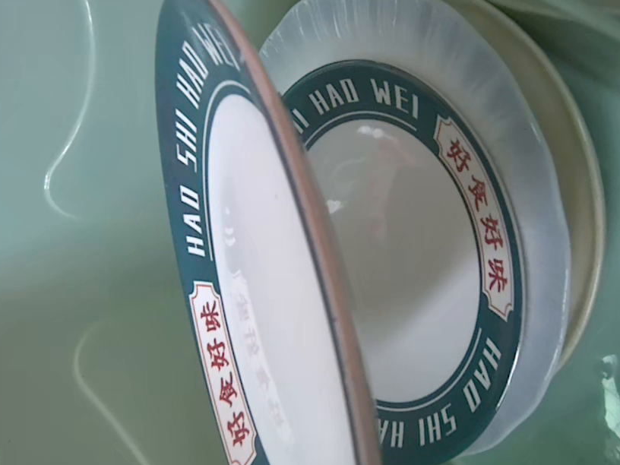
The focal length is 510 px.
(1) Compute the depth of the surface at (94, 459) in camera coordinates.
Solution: 0.232 m.
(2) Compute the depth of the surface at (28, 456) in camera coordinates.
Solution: 0.226 m.
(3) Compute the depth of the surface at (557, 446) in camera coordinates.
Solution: 0.240 m.
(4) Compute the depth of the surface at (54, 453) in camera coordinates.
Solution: 0.229 m.
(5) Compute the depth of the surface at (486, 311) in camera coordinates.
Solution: 0.193 m.
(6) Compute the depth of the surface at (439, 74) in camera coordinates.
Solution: 0.187 m.
